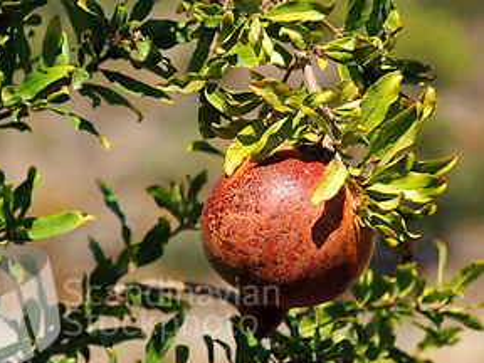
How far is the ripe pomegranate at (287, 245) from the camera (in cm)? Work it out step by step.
Endpoints: (243, 163), (325, 303)
Physical size: about 7.9 cm
Size in the image = sqrt((325 - 243)^2 + (303 - 163)^2) = 162 px
Focal length: about 4460 px
Depth = focal length * physical size / size in the image = 4460 * 7.9 / 162 = 217.5 cm
